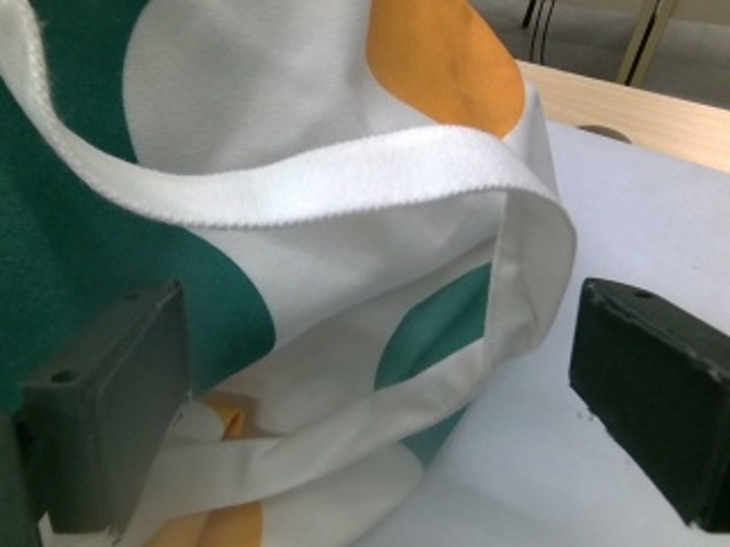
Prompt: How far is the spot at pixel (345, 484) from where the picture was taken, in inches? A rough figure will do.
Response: 8 in.

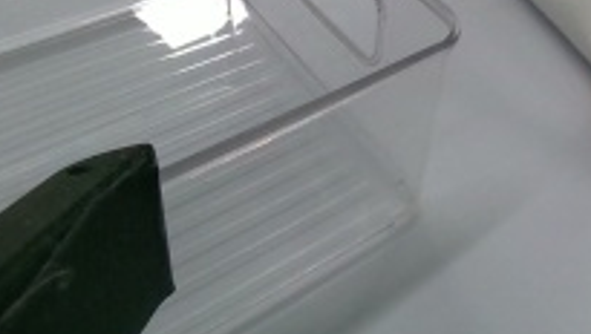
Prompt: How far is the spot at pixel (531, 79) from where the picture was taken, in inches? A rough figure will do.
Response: 10 in.

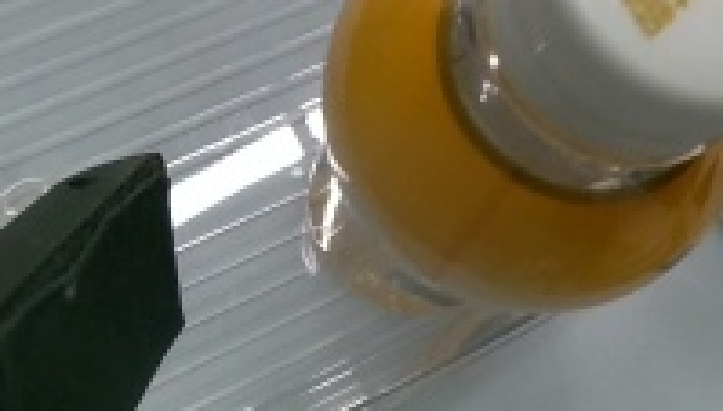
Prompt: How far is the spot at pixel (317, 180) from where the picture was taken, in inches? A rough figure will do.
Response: 9 in.

